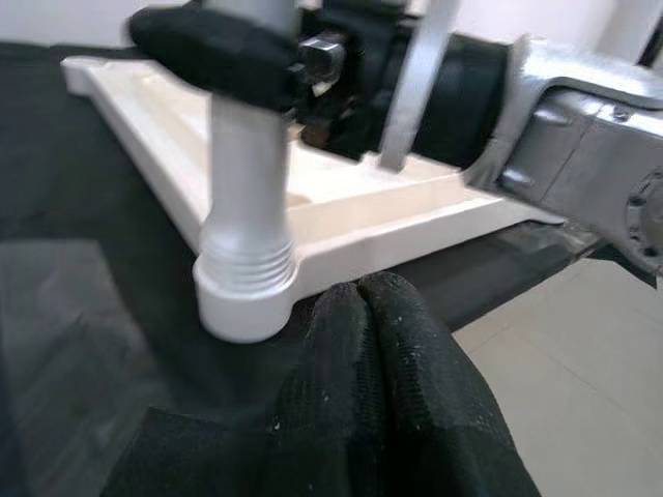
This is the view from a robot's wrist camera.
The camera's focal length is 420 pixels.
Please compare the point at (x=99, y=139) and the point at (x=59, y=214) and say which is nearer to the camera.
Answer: The point at (x=59, y=214)
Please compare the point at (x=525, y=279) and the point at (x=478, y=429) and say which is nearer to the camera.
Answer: The point at (x=478, y=429)
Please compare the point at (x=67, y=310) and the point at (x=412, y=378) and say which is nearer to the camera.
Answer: The point at (x=412, y=378)
